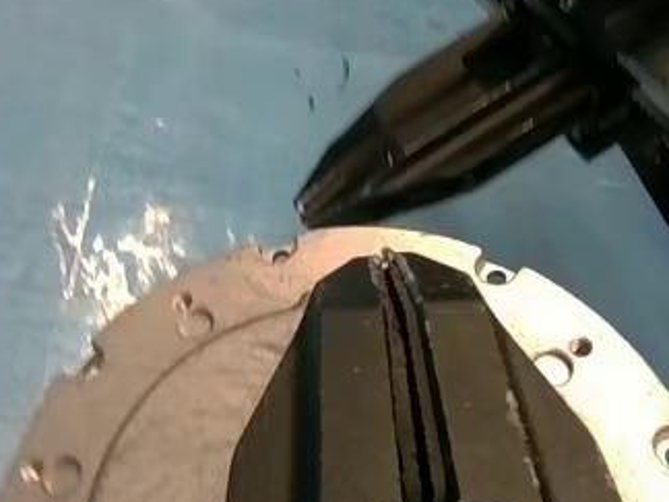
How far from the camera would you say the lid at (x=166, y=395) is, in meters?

0.12m

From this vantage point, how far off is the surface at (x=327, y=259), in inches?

6in

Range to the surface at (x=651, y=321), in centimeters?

24cm

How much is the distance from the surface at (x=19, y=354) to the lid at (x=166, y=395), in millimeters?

65mm

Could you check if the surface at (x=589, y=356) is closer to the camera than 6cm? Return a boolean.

False

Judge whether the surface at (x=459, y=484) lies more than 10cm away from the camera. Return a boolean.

False

